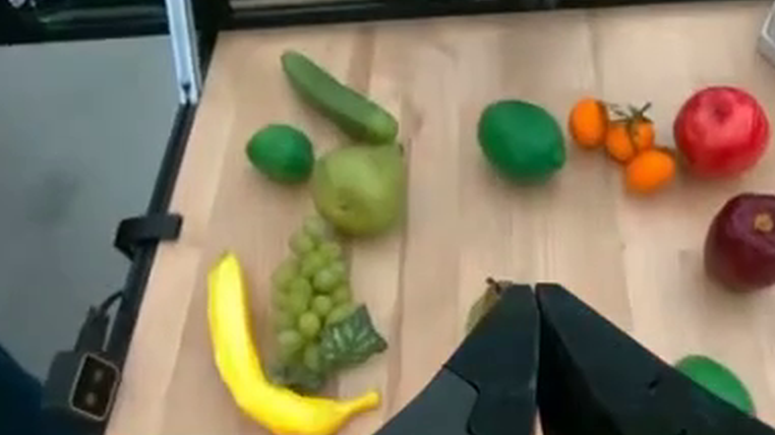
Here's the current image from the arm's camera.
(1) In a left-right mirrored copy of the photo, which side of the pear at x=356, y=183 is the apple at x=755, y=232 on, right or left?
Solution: Left.
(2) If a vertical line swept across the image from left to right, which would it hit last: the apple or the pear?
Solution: The apple.
